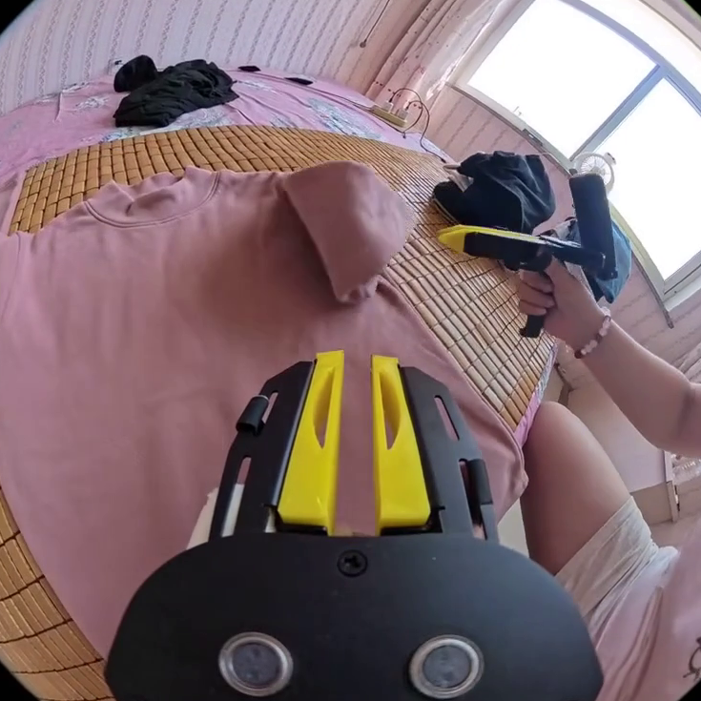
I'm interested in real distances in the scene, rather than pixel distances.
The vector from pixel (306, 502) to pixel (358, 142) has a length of 88 centimetres.
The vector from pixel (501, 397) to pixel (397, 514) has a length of 37 centimetres.
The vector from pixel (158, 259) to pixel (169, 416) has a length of 17 centimetres.
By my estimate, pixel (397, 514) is 6 centimetres from the camera.
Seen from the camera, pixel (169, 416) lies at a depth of 18 centimetres.
